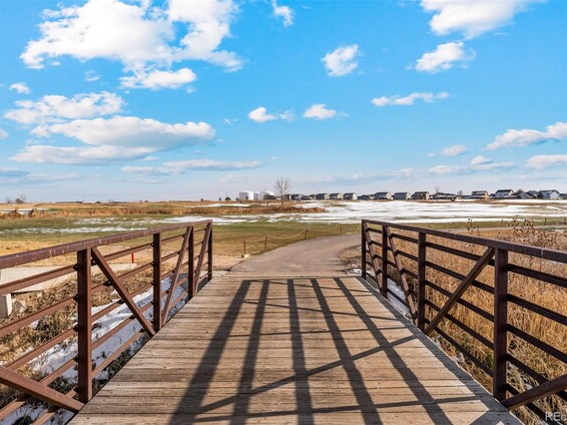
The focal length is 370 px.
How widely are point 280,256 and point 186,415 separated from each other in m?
12.1

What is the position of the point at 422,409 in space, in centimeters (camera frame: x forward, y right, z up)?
(301, 113, -160)

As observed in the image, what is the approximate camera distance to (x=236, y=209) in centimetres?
7150

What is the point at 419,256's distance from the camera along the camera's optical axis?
497cm

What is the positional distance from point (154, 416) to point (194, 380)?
23.8 inches

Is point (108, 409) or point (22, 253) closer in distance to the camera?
point (22, 253)

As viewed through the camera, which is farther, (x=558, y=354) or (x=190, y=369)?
(x=190, y=369)

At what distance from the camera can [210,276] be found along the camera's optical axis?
28.2ft

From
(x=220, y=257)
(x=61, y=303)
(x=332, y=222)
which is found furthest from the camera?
(x=332, y=222)

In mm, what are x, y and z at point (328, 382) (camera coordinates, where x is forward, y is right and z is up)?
(3478, 423, -1585)

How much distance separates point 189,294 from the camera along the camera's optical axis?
6.76 meters

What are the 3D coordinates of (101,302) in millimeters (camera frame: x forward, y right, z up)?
(8901, -4284, -2131)

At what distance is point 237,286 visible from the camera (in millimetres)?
7706

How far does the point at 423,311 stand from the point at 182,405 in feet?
10.9

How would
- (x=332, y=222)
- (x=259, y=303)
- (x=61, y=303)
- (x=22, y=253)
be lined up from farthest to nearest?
(x=332, y=222), (x=259, y=303), (x=61, y=303), (x=22, y=253)

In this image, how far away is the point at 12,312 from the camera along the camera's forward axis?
9717 mm

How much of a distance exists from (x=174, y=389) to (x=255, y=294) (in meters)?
3.62

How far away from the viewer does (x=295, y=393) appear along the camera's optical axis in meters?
3.28

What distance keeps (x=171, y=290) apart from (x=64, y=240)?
21.4 m

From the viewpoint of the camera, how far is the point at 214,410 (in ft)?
9.95

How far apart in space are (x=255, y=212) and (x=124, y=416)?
60087mm

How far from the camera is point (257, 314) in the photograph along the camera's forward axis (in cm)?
569

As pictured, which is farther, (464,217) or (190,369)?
(464,217)
